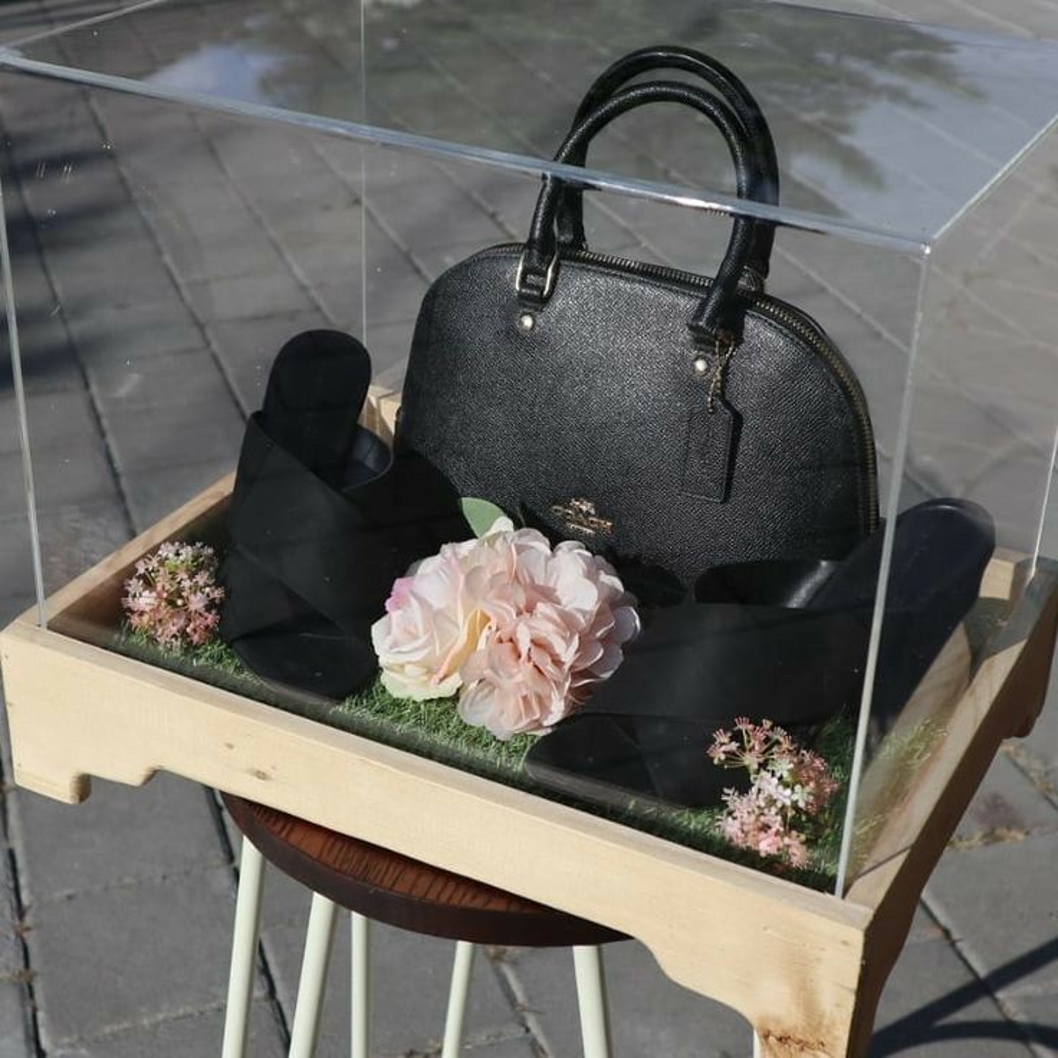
Prompt: In this image, is the black strappy slide sandal at (768,660) narrower than 0.3 meters? Write 1 for yes and 0 for no.
Response: 1

Prompt: Compute the real length of the black leather hang tag.
Response: 0.06 meters

Prompt: What is the real-world size of the black strappy slide sandal at (768,660) at its longest?
Response: 0.28 meters

Prompt: Grasp planning: width of the black leather hang tag?
Response: 0.03 meters

Prompt: Ignore everything else; how wide is the black leather handbag?
Response: 0.26 meters

